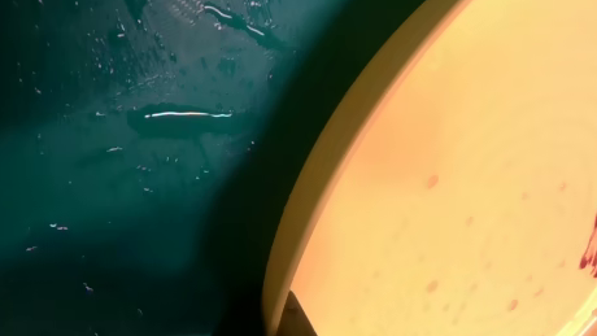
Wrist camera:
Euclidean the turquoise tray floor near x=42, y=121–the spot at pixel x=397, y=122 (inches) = 2.8
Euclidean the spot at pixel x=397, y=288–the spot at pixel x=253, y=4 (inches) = 3.3
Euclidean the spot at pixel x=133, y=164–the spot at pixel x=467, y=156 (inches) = 3.3
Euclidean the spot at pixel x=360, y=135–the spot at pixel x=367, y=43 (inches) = 0.8
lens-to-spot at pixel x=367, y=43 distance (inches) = 3.4
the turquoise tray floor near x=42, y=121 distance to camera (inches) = 2.4
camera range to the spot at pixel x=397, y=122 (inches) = 3.7
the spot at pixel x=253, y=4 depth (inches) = 2.8
